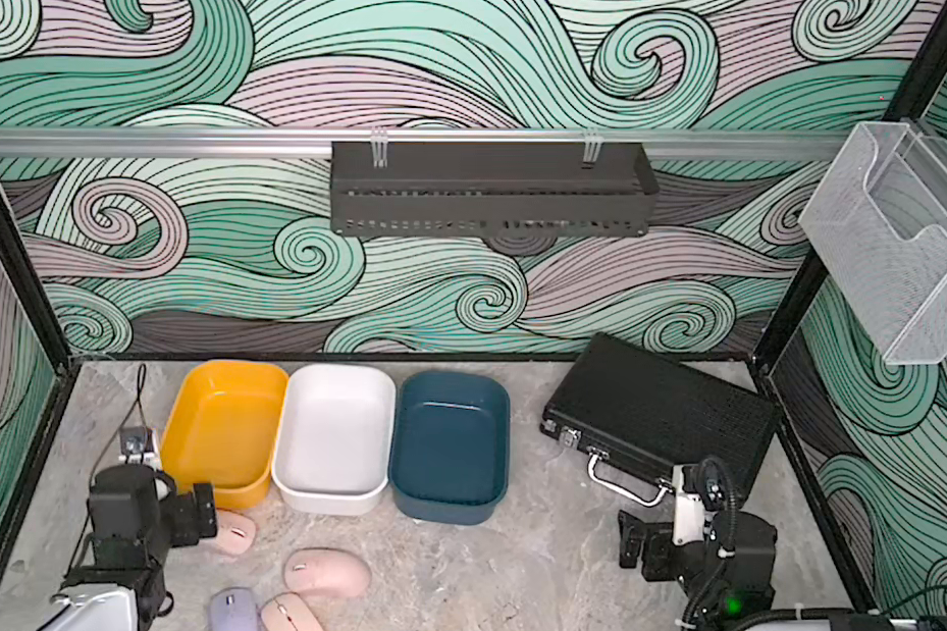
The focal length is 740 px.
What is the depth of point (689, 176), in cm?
103.2
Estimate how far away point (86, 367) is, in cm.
123.3
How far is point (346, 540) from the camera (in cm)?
101.4
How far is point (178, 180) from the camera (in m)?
1.042
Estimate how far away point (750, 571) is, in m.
0.724
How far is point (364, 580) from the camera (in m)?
0.964
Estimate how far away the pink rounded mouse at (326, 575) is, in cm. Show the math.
Endpoints: (283, 575), (370, 575)
Physical size ≈ 11.3 cm
Size in the image = 370 − 283 = 87 px
Distance from the camera = focal length × physical size / size in the image = 740 × 11.3 / 87 = 96.1 cm
